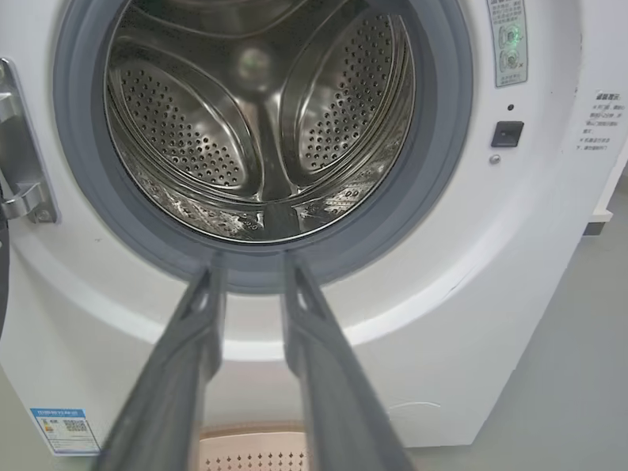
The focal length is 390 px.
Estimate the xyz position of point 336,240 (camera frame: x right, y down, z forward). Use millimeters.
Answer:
(23, 5, 421)

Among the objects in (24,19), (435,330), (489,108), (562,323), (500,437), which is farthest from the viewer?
(562,323)

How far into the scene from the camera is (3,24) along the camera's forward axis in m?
0.249

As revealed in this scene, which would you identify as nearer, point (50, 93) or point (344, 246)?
point (50, 93)

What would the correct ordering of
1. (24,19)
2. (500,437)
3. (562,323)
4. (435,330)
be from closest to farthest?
(24,19) → (435,330) → (500,437) → (562,323)

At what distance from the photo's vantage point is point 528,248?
1.294 feet

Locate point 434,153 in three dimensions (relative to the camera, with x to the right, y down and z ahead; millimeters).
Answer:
(102, -71, 351)

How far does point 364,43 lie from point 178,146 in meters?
0.384

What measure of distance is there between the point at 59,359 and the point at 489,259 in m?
0.464

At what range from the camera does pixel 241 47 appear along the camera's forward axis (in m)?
0.655

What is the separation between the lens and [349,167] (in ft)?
2.522

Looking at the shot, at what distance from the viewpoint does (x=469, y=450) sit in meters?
0.607

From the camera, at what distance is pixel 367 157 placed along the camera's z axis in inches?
29.65

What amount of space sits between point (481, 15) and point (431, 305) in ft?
0.865

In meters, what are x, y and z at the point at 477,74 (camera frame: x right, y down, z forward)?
(0.127, -0.126, 0.321)

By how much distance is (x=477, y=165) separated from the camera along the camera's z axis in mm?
363

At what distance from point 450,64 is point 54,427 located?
609mm

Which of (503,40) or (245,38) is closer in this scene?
(503,40)

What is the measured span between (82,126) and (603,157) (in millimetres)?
433

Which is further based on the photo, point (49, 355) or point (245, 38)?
point (245, 38)

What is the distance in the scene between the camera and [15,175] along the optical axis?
300 mm

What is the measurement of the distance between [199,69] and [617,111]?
0.576 metres

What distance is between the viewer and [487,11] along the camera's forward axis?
0.296m
